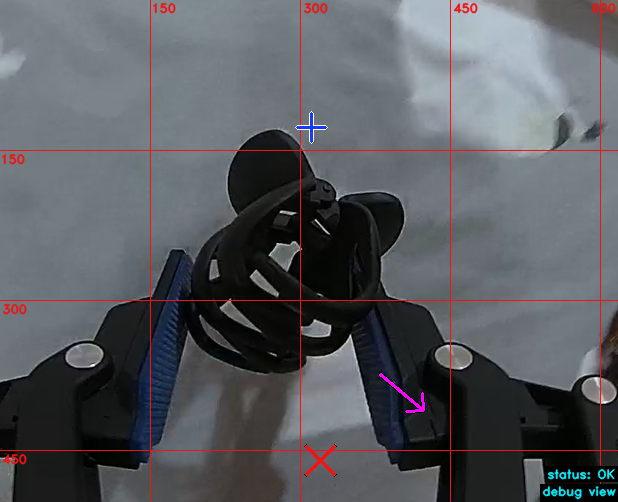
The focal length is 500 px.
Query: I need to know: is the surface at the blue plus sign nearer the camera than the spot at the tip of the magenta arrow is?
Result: No
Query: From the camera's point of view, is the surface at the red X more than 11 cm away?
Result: Yes
